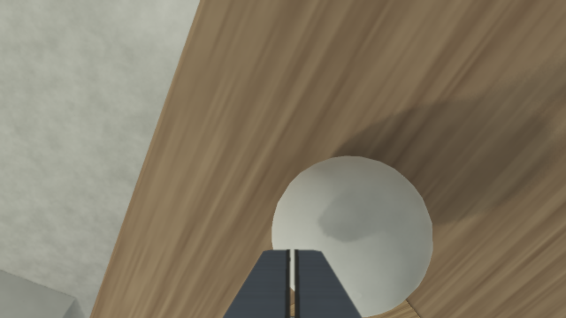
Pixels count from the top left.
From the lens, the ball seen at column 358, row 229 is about 11 centimetres away.
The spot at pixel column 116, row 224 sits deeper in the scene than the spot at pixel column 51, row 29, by 32 centimetres.
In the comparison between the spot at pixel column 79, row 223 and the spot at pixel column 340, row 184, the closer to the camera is the spot at pixel column 340, row 184.
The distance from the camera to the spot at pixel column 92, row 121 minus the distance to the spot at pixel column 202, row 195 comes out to 97 centimetres.
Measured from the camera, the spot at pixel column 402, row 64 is 14 centimetres away.
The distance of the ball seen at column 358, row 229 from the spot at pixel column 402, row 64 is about 6 centimetres.
